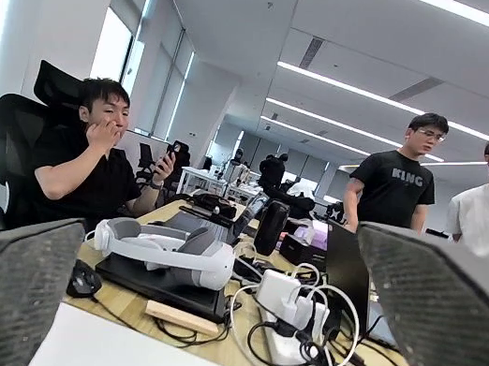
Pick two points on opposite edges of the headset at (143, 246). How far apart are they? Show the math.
True size: about 28.6 cm
Endpoints: (94, 238), (233, 263)
Size in the image = sqrt((233 - 94)^2 + (263 - 238)^2) = 141 px
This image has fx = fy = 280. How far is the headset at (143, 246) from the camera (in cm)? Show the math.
Distance from the camera = focal length * true size / size in the image = 280 * 28.6 / 141 = 56.8 cm
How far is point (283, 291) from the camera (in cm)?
58.2
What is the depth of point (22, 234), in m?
0.065
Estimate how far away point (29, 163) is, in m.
0.935
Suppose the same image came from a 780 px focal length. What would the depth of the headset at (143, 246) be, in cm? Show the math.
Distance from the camera = focal length * true size / size in the image = 780 * 28.6 / 141 = 158.2 cm
